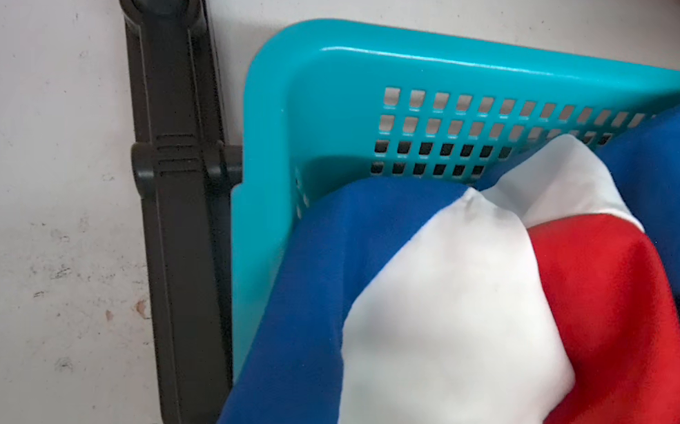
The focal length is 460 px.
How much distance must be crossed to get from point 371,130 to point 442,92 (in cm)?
3.5

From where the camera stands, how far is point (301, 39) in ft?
0.597

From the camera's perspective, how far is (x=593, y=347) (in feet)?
0.480

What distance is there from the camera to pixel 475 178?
235 millimetres

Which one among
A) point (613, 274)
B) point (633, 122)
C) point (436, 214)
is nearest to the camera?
point (613, 274)

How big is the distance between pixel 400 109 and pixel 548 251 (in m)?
0.086

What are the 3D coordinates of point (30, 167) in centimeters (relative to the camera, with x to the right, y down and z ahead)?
(-13.5, -1.6, 26.4)

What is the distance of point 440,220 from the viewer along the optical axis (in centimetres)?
16.4

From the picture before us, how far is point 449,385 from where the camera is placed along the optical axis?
0.150 m

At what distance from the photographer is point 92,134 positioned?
0.897ft

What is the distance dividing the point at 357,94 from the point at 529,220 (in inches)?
3.26

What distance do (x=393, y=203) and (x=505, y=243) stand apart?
0.042 m

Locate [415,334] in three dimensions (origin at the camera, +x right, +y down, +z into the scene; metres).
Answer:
(0.026, 0.039, 0.152)

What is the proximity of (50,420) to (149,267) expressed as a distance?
0.229ft

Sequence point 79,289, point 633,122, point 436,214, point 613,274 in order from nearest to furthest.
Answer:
point 613,274 → point 436,214 → point 633,122 → point 79,289

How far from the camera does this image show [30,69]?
0.283 m

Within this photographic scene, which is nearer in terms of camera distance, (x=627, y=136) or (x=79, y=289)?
(x=627, y=136)

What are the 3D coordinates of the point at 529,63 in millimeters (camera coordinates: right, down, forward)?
(80, -59, 190)

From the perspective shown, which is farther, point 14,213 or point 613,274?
point 14,213

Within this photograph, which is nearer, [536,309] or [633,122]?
[536,309]

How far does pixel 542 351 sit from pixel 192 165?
16.8cm

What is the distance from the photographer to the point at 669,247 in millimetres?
135

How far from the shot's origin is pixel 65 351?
233 mm
